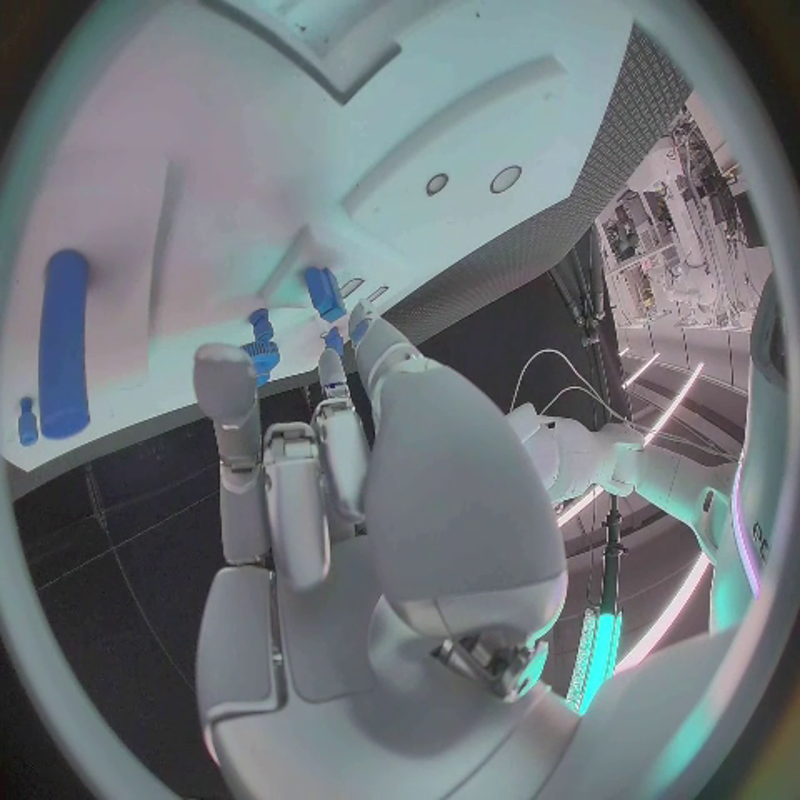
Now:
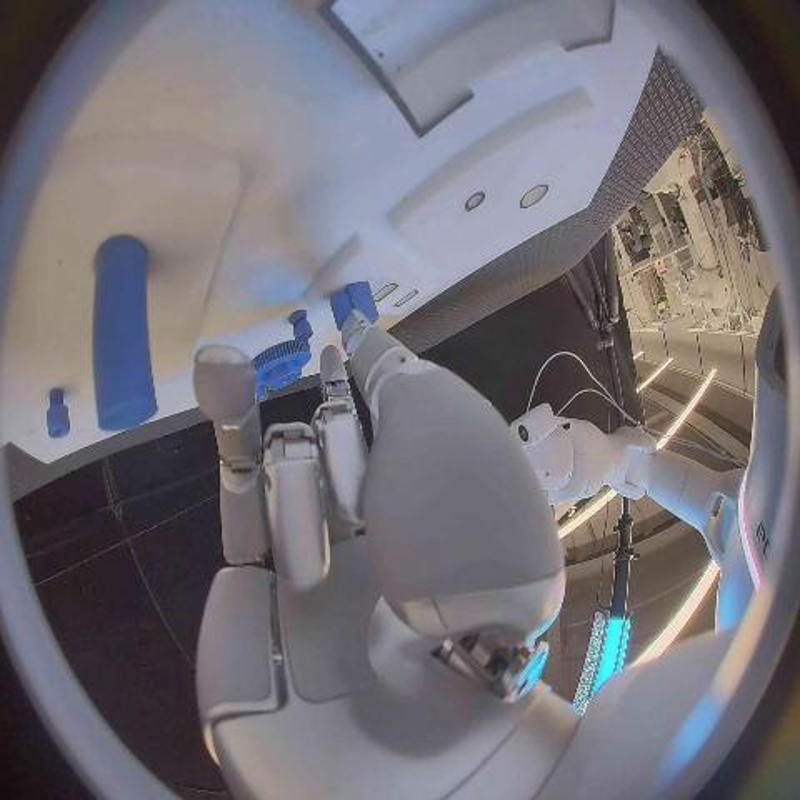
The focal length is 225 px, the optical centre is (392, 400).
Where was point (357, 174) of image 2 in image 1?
[297, 160]
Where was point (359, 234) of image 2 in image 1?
[310, 225]
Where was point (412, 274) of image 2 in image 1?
[378, 268]
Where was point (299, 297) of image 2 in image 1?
[255, 296]
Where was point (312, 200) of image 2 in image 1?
[252, 193]
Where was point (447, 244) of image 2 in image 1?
[412, 234]
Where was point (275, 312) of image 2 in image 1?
[234, 312]
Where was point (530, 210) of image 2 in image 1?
[504, 196]
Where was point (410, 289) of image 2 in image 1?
[379, 284]
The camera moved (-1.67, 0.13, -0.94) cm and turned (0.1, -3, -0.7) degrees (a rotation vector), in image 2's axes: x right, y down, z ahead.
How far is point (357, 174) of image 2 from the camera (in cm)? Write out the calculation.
Same point in image 1: (297, 160)
Lens distortion: too large to triangulate
Depth ≈ 7.1 cm
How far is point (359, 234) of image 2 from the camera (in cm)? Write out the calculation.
Same point in image 1: (310, 225)
Lens distortion: too large to triangulate
Depth ≈ 10.4 cm
